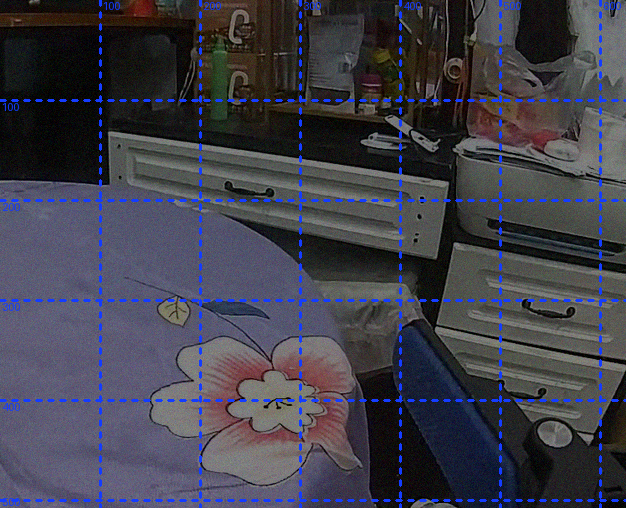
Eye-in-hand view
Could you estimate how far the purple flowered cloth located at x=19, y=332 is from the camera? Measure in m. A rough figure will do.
0.36 m
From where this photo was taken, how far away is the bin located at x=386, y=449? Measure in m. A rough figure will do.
0.70 m
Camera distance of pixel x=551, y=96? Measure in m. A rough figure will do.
0.90 m
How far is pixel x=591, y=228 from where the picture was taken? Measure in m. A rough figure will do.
0.81 m
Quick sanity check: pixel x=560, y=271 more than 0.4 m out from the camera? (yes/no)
Yes
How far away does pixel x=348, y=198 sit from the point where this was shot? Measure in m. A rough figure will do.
0.97 m
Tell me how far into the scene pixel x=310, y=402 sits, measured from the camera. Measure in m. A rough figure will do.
0.34 m
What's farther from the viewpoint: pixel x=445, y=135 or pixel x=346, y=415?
Pixel x=445, y=135
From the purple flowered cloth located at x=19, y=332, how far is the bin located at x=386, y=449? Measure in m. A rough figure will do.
0.53 m
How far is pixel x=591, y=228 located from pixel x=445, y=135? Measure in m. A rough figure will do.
0.41 m
